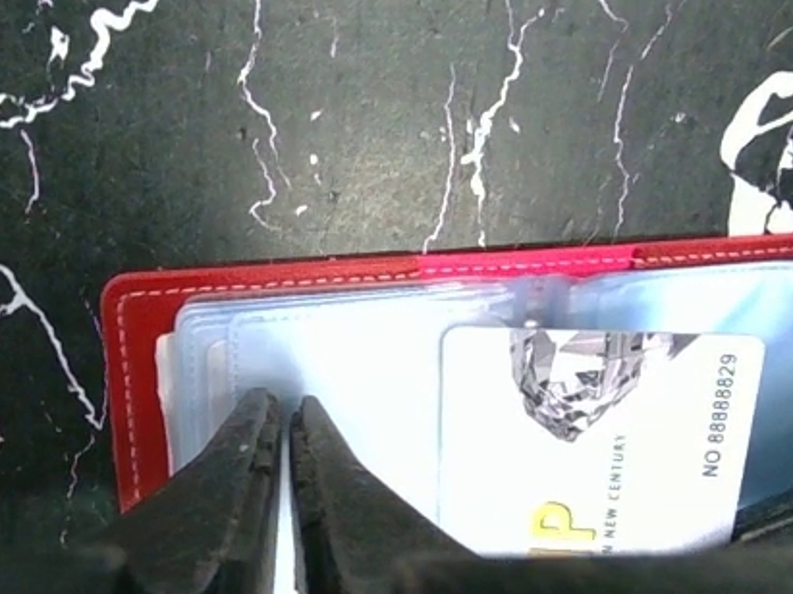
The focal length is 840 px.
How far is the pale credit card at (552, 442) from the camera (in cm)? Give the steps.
Physical span: about 5.5 cm
Endpoints: (440, 439), (748, 448)
Span in the image = sqrt((748 - 440)^2 + (448 - 439)^2) = 308 px
Distance = focal length * physical span / span in the image = 840 * 5.5 / 308 = 15.0 cm
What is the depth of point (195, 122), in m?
0.139
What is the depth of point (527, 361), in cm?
15.4
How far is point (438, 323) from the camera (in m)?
0.157
